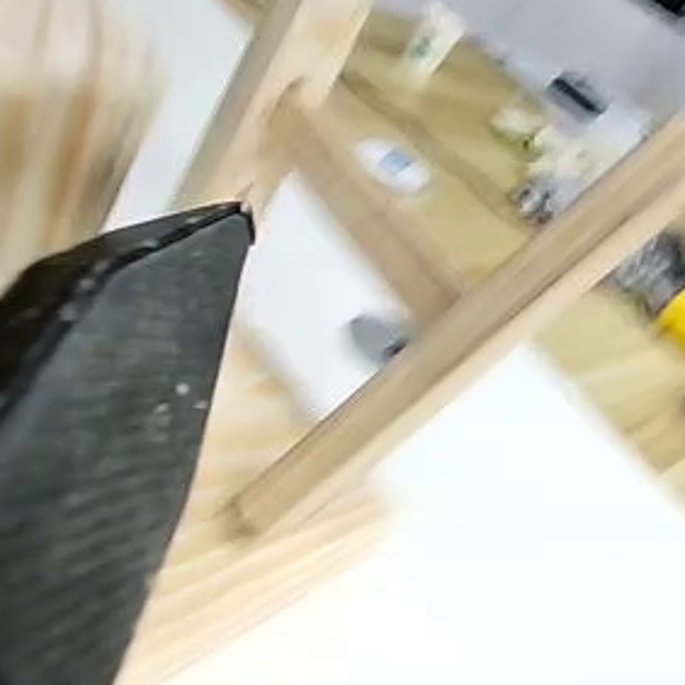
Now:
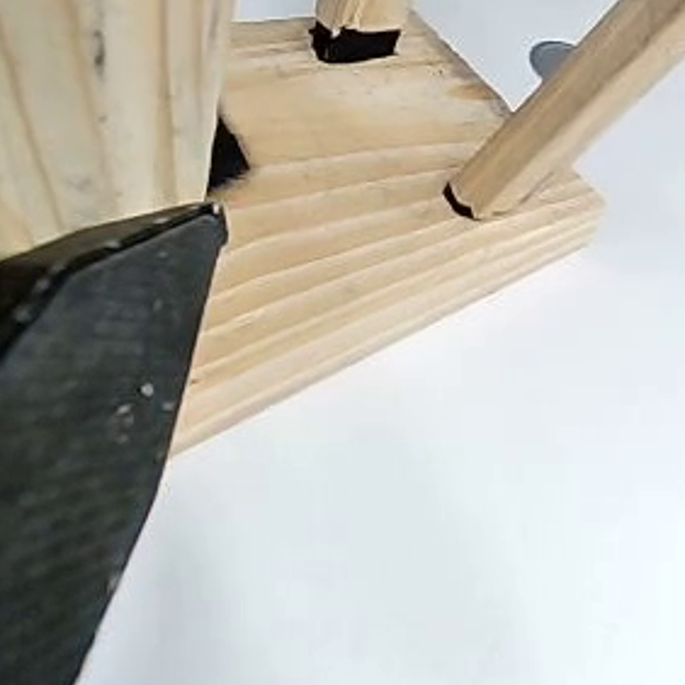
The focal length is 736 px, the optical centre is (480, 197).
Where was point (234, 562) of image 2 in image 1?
out of view
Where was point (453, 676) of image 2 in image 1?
out of view
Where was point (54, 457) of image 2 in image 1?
on the gripper
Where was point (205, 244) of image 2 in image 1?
on the gripper
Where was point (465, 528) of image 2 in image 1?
out of view
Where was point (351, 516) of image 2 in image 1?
out of view
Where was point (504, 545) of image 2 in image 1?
out of view
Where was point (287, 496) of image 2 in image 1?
out of view
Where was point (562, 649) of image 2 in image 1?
out of view
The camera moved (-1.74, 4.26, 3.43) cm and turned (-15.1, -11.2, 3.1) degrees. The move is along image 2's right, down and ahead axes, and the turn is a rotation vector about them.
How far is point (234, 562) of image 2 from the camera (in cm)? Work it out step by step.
In image 1: out of view, so can't triangulate
Depth: about 17.6 cm
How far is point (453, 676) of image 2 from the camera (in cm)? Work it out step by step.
In image 1: out of view, so can't triangulate
Depth: about 17.7 cm
